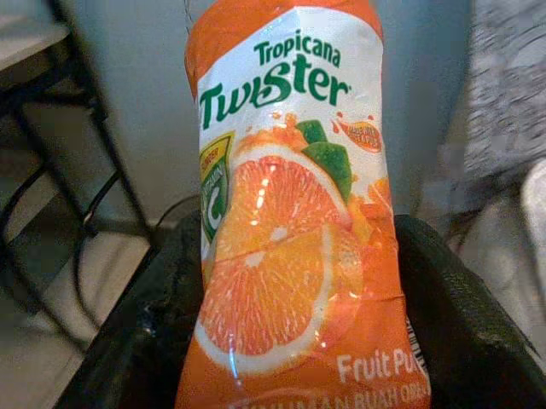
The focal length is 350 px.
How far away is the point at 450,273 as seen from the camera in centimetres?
6.9

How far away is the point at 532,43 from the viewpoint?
42.7cm

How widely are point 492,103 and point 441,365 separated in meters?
0.503

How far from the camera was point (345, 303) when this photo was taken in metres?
0.060

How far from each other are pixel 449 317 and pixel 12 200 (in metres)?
0.962

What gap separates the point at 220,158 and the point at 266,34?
0.030m

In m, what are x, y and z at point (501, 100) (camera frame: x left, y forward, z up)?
(-0.302, 0.457, 0.132)

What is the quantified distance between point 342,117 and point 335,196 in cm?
1.9

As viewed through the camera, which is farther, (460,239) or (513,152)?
(460,239)

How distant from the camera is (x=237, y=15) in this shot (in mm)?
81

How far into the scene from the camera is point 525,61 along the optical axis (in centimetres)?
43.5

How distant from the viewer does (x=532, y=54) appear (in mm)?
430

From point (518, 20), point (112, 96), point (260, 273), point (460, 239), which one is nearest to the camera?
point (260, 273)

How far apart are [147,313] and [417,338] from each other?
53mm

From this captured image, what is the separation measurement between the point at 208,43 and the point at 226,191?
39 millimetres

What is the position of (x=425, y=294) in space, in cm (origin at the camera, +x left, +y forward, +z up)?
(-3.2, 7.1, -1.9)

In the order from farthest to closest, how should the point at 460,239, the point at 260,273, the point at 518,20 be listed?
the point at 460,239 > the point at 518,20 > the point at 260,273

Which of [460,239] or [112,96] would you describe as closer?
[460,239]

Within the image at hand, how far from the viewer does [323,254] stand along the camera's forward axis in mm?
62

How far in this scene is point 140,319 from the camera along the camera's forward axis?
61mm

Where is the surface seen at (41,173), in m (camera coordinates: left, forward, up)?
(0.577, 0.866, 0.067)

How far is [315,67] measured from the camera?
2.92 inches
